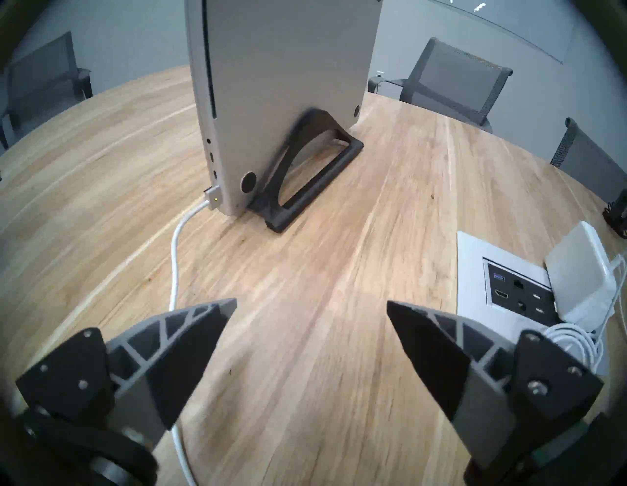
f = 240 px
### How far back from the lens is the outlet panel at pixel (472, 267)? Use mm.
227 mm.

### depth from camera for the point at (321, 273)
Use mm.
202 mm.

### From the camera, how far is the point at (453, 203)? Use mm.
302 mm.

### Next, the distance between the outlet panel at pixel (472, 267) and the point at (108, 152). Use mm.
471 mm.

